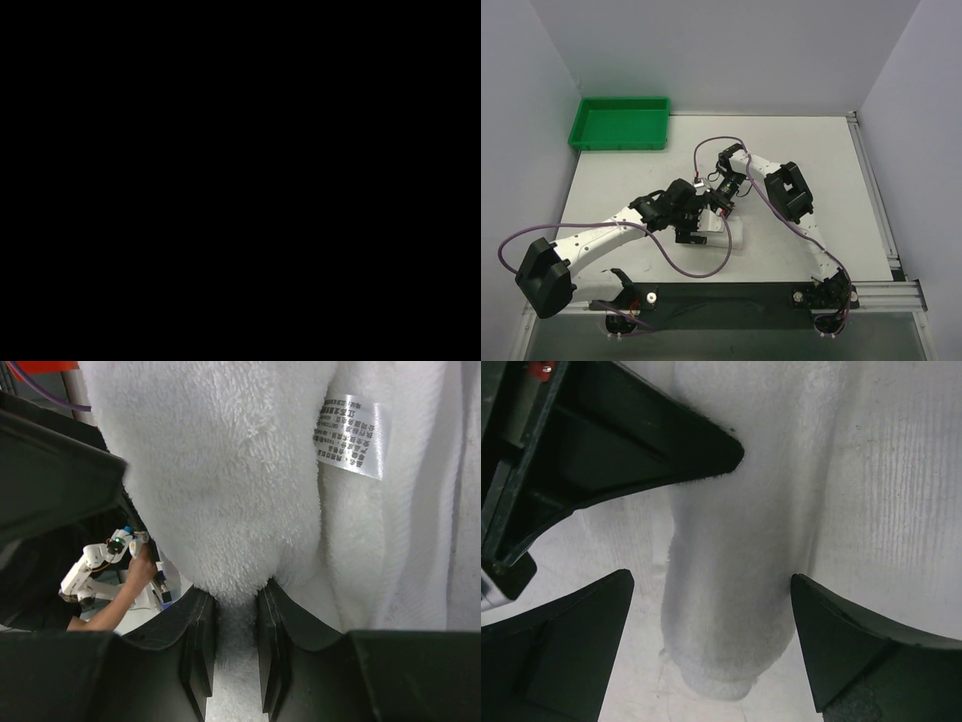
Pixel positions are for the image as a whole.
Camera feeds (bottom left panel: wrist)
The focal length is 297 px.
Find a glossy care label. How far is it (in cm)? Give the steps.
Pixel: (349, 436)
Edges: (343, 468), (363, 399)
Apparent size = sqrt((363 - 343)^2 + (468 - 399)^2) = 72 px
Real size ≈ 2.6 cm
Distance = focal length * real size / apparent size = 297 * 2.6 / 72 = 10.7 cm
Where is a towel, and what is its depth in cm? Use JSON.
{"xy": [226, 474], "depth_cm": 10.1}
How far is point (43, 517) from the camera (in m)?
0.073
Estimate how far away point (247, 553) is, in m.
0.108
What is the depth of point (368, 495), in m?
0.117
